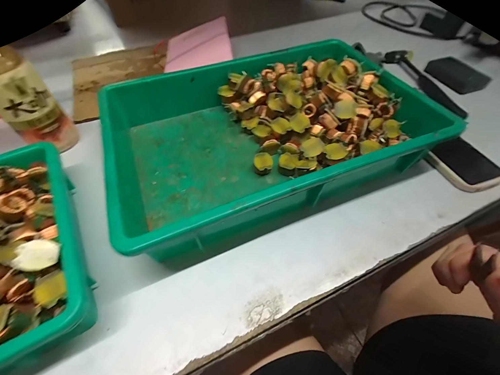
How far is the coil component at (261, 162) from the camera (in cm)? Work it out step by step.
Edges: (263, 152), (263, 175)
Physical size: about 3.4 cm
Size in the image = 175 - 152 = 23 px
Focal length: about 240 px
Distance from the camera = focal length * physical size / size in the image = 240 * 3.4 / 23 = 35.5 cm
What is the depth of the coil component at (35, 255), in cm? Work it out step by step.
Edges: (10, 261), (58, 260)
Physical size: about 4.3 cm
Size in the image = sqrt((58 - 10)^2 + (261 - 260)^2) = 48 px
Distance from the camera = focal length * physical size / size in the image = 240 * 4.3 / 48 = 21.5 cm
